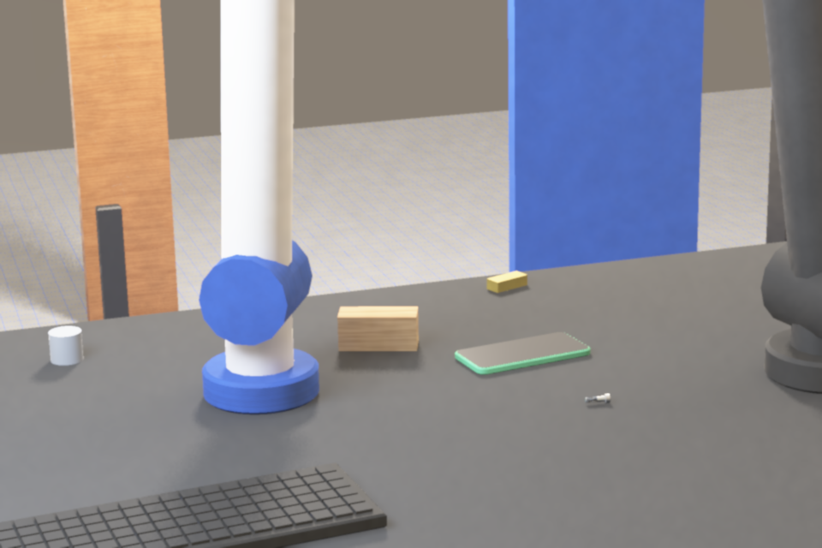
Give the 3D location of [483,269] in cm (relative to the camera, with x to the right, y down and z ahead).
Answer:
(19.7, -1.3, 492.0)

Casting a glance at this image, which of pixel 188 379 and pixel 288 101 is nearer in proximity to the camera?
pixel 288 101

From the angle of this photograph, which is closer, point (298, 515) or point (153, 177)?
point (298, 515)

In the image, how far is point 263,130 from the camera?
5.969 feet

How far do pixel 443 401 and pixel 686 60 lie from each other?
169.2 centimetres

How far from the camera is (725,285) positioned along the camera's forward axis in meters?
2.279

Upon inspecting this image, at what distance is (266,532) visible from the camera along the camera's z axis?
5.193ft

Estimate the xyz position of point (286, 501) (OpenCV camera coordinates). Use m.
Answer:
(-0.113, 0.206, 1.637)

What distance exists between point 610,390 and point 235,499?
1.577ft

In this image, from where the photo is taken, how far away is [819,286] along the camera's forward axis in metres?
1.886

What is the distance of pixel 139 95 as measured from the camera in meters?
4.394

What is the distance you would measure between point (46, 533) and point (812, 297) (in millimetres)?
827

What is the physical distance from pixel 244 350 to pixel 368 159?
4.294 metres

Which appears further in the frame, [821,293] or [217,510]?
[821,293]

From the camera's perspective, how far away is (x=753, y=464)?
1738 mm

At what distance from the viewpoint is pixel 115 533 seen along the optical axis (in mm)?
1580

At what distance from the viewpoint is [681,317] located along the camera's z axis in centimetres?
216.4

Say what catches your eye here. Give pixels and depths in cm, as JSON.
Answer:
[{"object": "keyboard", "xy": [212, 515], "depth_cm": 161.0}, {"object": "block", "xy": [507, 282], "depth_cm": 227.4}]
